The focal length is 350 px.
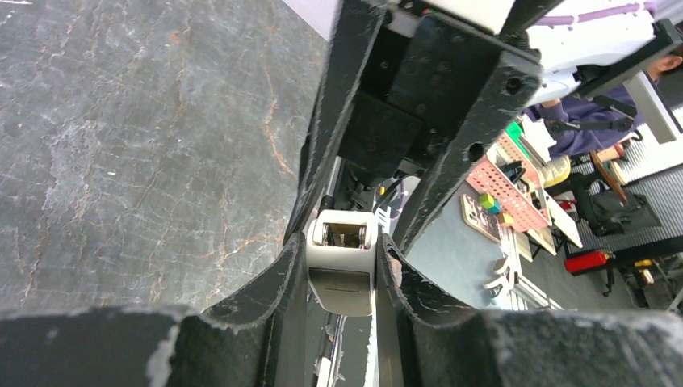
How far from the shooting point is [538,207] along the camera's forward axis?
93.5cm

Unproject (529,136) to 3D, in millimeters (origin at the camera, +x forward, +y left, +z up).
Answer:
(1283, -699, 210)

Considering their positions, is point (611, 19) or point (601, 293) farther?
point (601, 293)

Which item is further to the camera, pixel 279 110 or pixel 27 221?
pixel 279 110

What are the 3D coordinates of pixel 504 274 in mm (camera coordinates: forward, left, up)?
(723, -343, -170)

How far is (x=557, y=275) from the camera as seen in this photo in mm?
3280

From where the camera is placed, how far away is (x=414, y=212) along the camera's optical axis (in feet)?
0.553

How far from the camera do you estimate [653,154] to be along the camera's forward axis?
3322 millimetres

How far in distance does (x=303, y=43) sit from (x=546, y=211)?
0.739 m

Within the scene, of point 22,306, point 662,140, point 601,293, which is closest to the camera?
point 22,306

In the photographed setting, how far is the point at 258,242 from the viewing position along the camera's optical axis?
399 mm

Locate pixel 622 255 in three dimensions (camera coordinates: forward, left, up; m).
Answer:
(3.388, -2.788, -0.618)

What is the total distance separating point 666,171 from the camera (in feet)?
10.492

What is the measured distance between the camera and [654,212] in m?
3.199

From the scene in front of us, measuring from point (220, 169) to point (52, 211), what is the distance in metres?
0.160

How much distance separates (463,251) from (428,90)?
1.896 feet

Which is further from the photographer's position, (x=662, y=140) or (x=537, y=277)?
(x=537, y=277)

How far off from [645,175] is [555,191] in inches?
30.45

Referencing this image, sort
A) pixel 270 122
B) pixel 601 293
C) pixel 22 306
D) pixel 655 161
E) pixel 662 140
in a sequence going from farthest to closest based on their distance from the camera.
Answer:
1. pixel 601 293
2. pixel 655 161
3. pixel 662 140
4. pixel 270 122
5. pixel 22 306

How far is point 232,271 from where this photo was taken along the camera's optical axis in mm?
364

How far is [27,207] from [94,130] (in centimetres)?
9.1

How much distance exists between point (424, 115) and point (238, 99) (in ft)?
1.136

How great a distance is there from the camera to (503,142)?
3.089 ft
